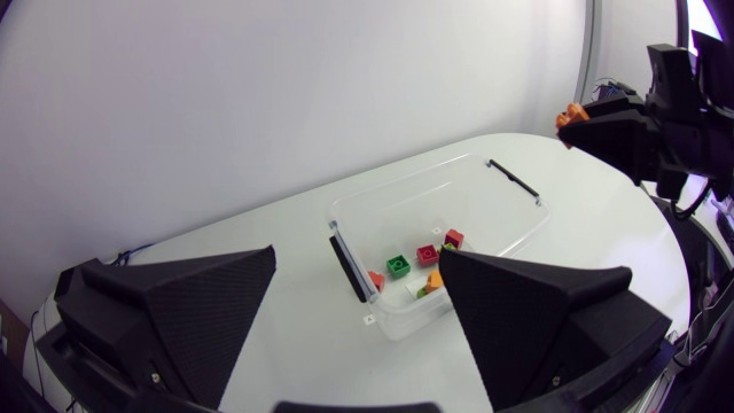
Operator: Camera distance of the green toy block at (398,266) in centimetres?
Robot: 43.5
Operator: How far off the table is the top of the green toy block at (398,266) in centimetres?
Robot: 2.6
